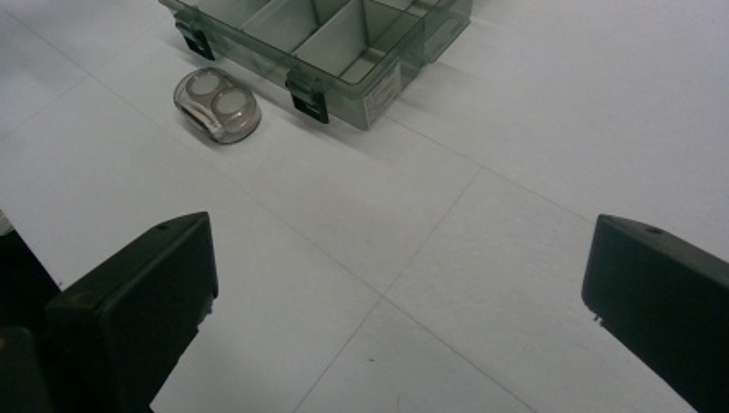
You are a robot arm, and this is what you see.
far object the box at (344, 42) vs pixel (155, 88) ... pixel (155, 88)
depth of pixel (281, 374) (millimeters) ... 176
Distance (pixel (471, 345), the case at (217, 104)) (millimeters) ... 207
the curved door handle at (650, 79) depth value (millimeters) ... Not in this picture.
